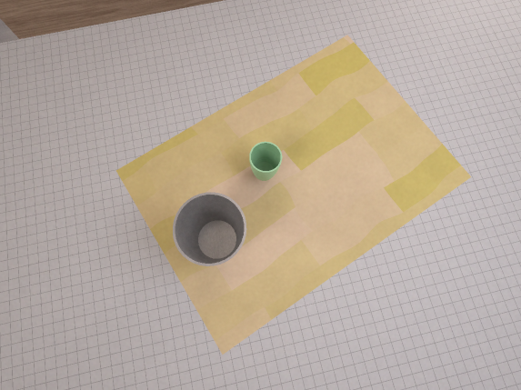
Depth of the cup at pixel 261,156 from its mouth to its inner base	6cm
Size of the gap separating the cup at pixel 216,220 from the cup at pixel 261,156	7cm
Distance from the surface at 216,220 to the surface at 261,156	12cm
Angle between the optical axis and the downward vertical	14°
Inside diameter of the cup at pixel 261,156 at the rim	4cm
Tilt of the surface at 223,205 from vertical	7°
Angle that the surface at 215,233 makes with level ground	0°
